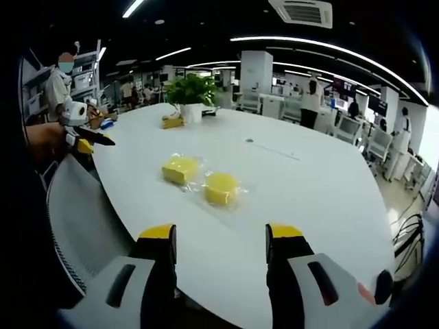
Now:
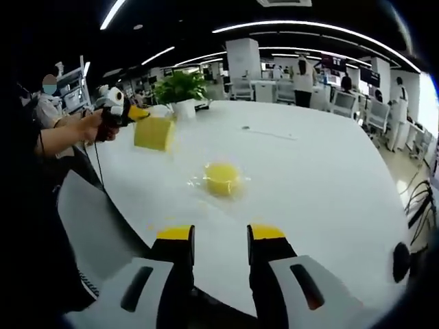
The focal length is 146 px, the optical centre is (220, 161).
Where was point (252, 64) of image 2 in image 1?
[263, 77]
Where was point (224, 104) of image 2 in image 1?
[231, 113]
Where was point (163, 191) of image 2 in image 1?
[160, 191]
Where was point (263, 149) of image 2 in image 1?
[264, 165]
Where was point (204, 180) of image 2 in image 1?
[202, 187]
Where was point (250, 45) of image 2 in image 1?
[264, 58]
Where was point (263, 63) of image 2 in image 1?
[275, 78]
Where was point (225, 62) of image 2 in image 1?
[237, 71]
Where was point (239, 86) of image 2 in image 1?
[248, 97]
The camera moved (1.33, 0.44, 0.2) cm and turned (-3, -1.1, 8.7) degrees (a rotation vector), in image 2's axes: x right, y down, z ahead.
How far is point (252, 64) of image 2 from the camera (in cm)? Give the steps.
Match in image 1: (263, 77)
Lens distortion: too large to triangulate
Depth ≈ 432.8 cm
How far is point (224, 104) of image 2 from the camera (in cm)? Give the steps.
Match in image 1: (231, 113)
Lens distortion: small
Without the rotation = (231, 113) rotated by (3, 1.1, -8.7) degrees = (226, 103)
Shift in x = 226 - 224 = 2 px, too small to triangulate
Depth ≈ 114.2 cm
